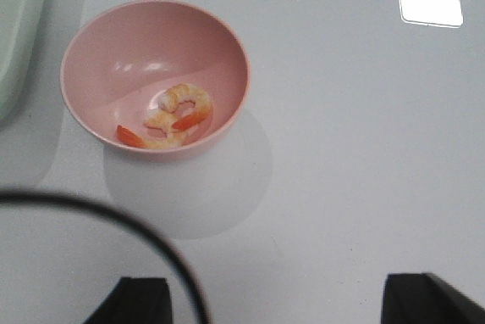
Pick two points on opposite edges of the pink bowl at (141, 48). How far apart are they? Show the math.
Real span ≈ 13.1 cm
Edges: (64, 55), (244, 98)
Span in pixels = √((244 − 64)² + (98 − 55)²) = 185 px
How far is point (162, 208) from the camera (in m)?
0.329
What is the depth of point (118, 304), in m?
0.105
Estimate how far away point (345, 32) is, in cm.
41.9
